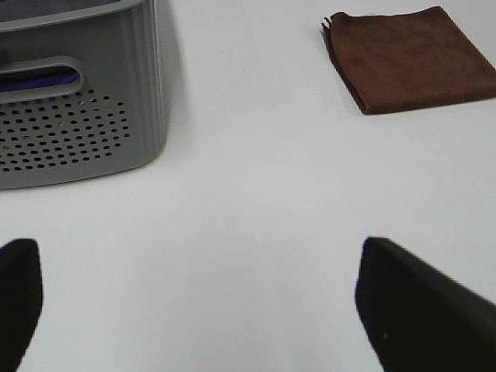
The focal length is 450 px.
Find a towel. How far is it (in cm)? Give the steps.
Pixel: (411, 58)
Endpoints: (334, 64), (484, 56)
Span in pixels = √((484 − 334)² + (64 − 56)²) = 150 px
Actual span ≈ 16.8 cm
Distance = focal length × actual span ÷ span in pixels = 450 × 16.8 ÷ 150 = 50.4 cm
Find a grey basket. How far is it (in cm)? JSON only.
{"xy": [46, 133], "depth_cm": 37.2}
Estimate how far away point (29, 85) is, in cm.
34.2
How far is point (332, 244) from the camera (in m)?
0.386
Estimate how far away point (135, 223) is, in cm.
40.5
